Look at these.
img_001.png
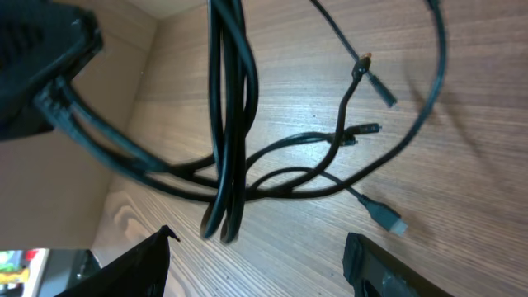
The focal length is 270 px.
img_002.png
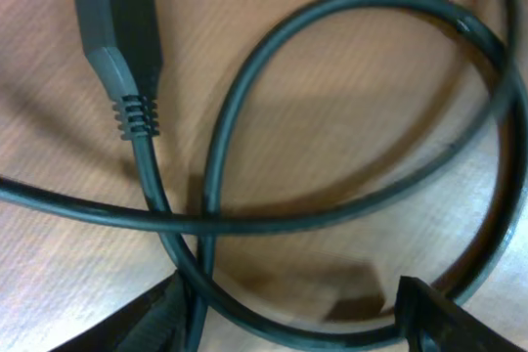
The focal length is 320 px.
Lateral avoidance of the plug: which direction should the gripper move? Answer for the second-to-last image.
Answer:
left
